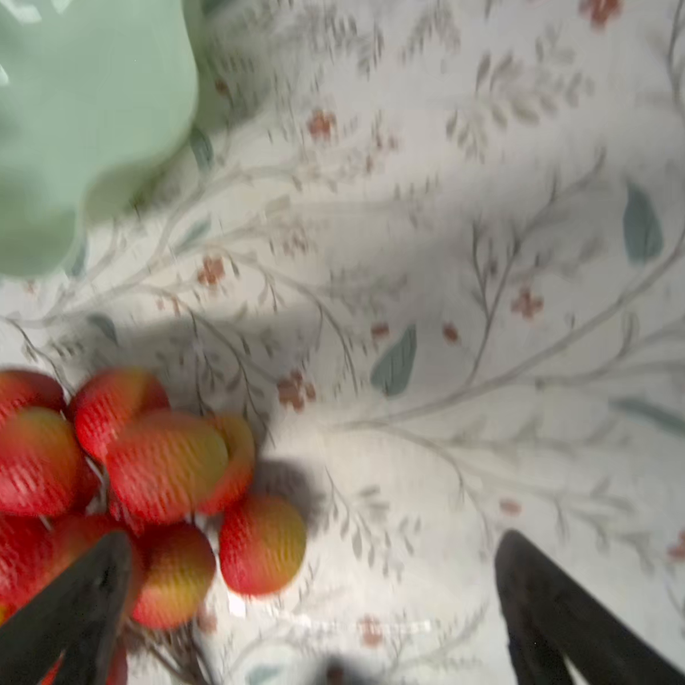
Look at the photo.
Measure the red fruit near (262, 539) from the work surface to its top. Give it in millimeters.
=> 34
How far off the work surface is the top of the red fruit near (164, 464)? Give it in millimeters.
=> 72
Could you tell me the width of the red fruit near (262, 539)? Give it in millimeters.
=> 35
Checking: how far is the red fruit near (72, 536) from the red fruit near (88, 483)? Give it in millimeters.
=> 33
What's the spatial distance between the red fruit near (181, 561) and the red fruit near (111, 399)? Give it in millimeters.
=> 64
